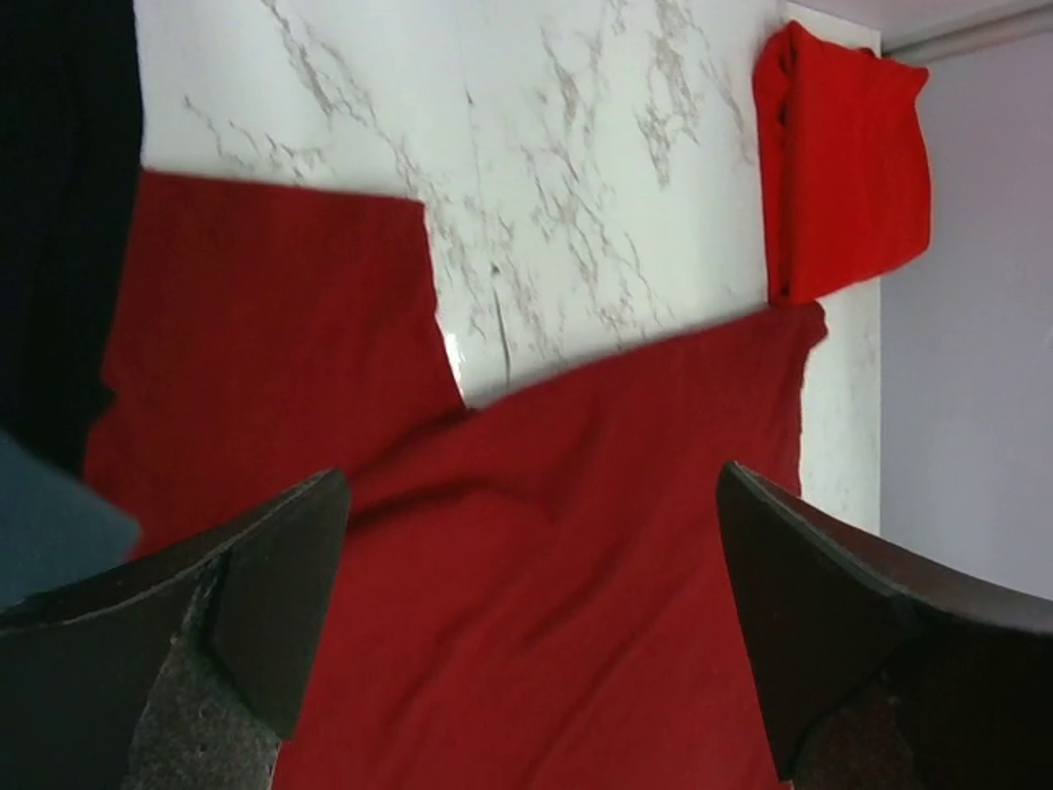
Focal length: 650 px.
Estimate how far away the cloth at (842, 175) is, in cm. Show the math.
Real size ≈ 19.2 cm
Endpoints: (839, 47), (846, 285)
Size in the image = √((846 − 839)² + (285 − 47)²) = 238 px
Distance from the camera = focal length × real size / size in the image = 650 × 19.2 / 238 = 52.4 cm
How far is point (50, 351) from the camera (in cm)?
13.5
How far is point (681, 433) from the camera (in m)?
0.449
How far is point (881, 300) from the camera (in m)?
0.679
